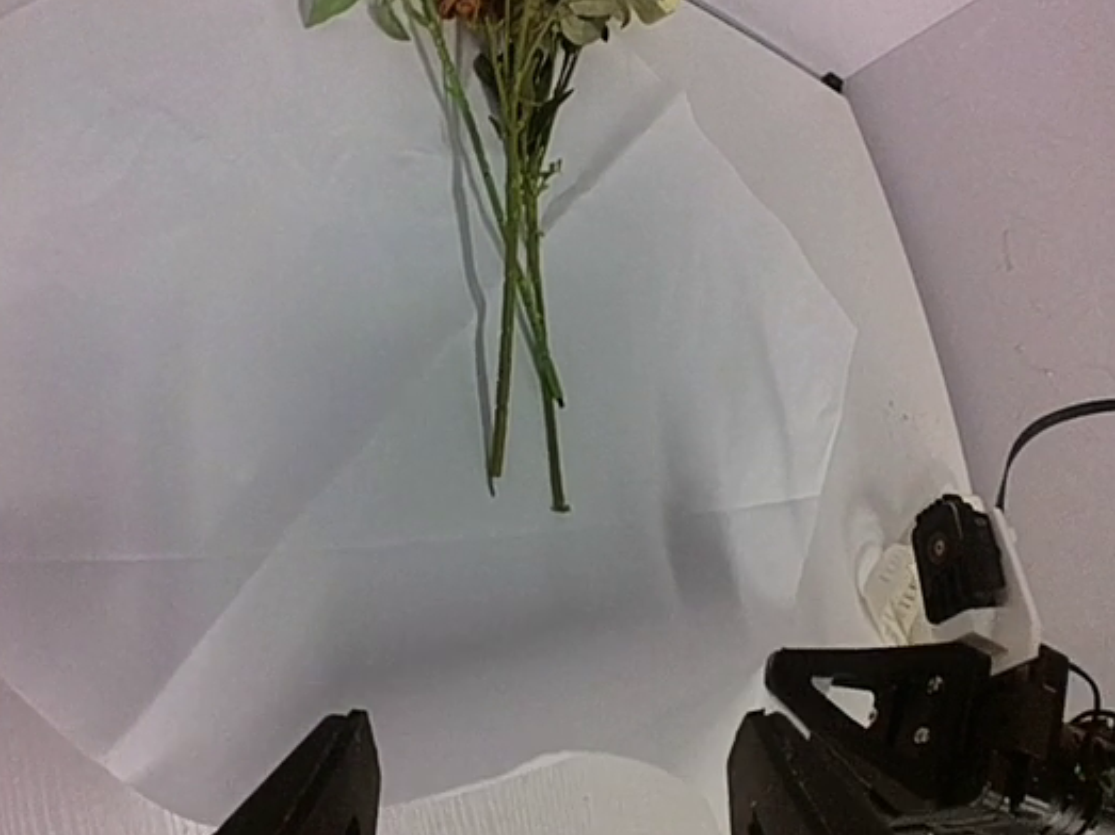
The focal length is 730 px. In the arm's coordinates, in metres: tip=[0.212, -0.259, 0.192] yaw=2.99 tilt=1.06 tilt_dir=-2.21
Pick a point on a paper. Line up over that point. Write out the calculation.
Paper: at (201, 265)
Spot straight below the gripper: (232, 693)
Gap right in the picture ≈ -0.040 m
Gap up in the picture ≈ 0.164 m
Picture right, in the arm's axes = (cos(yaw), sin(yaw)) = (cos(2.99), sin(2.99)) = (-0.989, 0.151)
Picture up, in the arm's axes = (-sin(yaw), cos(yaw)) = (-0.151, -0.989)
Move = gap right · picture right + gap up · picture up = -0.040 · (-0.989, 0.151) + 0.164 · (-0.151, -0.989) = (0.015, -0.168) m
New position = tip + move = (0.212, -0.259) + (0.015, -0.168) = (0.227, -0.427) m
Distance to move = √(0.015² + (-0.168)²) = 0.169 m
Lined up before moving (within 0.02 m)? 0.169 ≥ 0.02, so no
